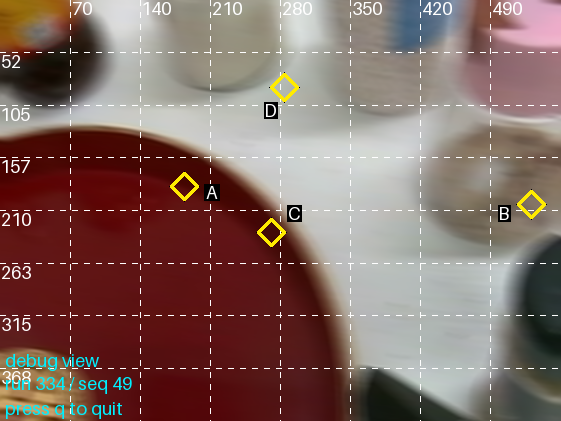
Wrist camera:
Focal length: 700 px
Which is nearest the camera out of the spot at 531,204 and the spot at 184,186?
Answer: The spot at 531,204
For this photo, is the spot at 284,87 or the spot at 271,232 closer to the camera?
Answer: The spot at 271,232
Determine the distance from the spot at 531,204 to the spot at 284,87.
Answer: 148 mm
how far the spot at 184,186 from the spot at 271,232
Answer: 57 mm
